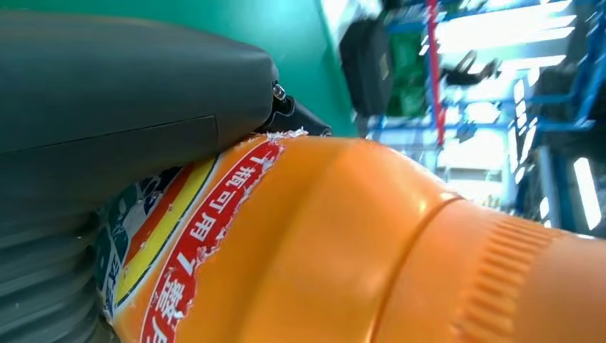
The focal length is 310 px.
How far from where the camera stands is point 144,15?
35.5 centimetres

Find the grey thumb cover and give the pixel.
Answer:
(121, 100)
